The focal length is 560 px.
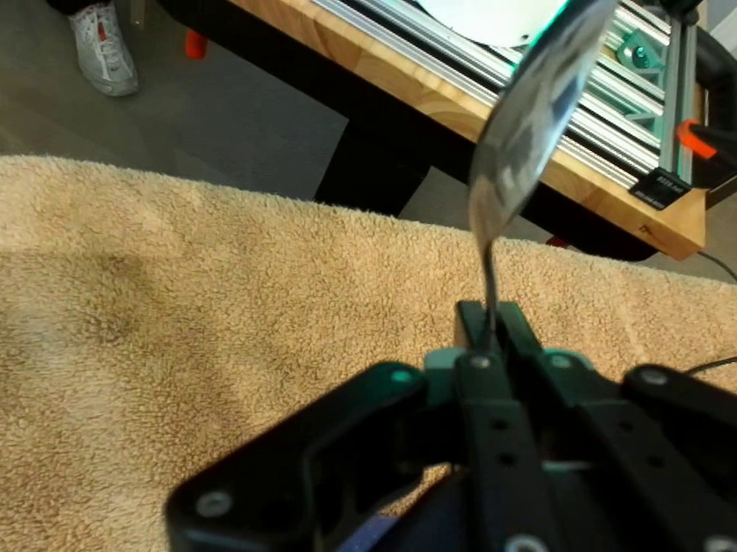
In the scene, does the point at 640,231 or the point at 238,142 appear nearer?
the point at 640,231

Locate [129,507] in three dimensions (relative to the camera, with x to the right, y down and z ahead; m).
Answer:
(-0.103, 0.100, 0.244)

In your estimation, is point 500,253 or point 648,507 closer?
point 648,507

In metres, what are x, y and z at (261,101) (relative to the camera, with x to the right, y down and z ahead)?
(-0.254, -0.416, 1.351)

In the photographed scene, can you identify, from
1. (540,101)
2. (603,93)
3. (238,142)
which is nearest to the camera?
(540,101)

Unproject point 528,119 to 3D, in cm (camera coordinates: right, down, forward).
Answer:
(3.6, -3.6, 12.8)

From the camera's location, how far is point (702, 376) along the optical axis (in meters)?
0.41

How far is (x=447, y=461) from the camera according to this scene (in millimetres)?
126

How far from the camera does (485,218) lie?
140 mm

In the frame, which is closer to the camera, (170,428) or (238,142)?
(170,428)

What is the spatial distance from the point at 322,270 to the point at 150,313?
0.10 m

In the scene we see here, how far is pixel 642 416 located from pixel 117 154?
48.91 inches

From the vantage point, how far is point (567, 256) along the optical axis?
410 millimetres

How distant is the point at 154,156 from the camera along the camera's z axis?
1198 mm

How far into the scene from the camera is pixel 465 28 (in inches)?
18.83

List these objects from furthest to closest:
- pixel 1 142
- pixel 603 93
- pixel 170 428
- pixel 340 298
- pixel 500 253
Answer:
pixel 1 142 > pixel 603 93 > pixel 500 253 > pixel 340 298 > pixel 170 428

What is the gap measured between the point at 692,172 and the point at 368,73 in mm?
331

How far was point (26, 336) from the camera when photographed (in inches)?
10.24

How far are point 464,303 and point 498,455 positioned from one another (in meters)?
0.08

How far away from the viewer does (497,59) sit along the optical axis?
1.593 ft

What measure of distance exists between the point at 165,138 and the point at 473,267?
1.03 m

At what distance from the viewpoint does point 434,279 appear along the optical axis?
0.36 meters

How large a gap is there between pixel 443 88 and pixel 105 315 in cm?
34.4
